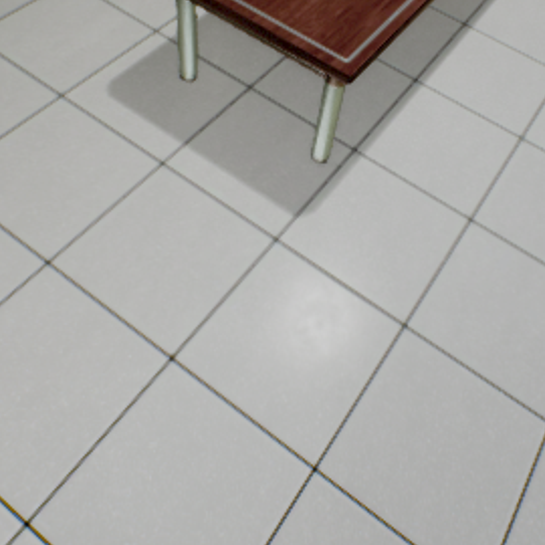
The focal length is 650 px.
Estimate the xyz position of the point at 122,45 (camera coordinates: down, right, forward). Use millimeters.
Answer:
(-939, -613, 2572)

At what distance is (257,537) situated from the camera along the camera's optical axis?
179cm

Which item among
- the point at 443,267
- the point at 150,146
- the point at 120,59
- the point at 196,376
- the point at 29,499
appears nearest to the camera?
the point at 29,499

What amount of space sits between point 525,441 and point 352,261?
0.73 meters

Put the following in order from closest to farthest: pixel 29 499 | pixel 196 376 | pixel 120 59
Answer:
1. pixel 29 499
2. pixel 196 376
3. pixel 120 59

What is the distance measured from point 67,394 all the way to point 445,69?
1904 mm

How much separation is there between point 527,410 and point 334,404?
1.90 feet

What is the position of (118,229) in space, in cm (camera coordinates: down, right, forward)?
(-16, -49, 217)

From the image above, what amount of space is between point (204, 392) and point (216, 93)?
3.79ft

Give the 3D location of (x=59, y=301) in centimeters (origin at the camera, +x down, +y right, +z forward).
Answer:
(6, -62, 205)

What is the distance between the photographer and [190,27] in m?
2.25

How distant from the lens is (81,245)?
7.01ft

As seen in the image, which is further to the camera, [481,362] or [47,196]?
[47,196]

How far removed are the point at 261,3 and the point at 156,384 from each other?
1196mm

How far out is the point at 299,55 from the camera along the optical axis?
1.91 m

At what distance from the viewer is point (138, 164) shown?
2.30 metres

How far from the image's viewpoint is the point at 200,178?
7.51 ft

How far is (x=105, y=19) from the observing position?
264 cm

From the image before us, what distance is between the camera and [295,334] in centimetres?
205

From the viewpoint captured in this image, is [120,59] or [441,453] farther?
[120,59]

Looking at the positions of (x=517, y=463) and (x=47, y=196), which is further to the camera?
(x=47, y=196)

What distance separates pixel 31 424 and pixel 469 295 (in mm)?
1333

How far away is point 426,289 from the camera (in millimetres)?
2143
